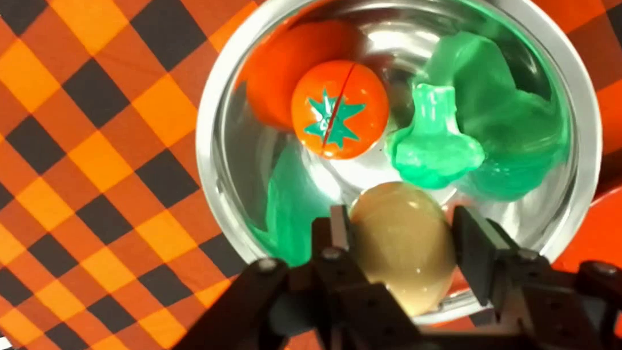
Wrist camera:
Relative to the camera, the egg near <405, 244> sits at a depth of 5.8 in.
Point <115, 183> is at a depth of 13.7 in.
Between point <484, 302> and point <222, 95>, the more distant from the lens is point <222, 95>.
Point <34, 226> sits 15.3 in from the camera.
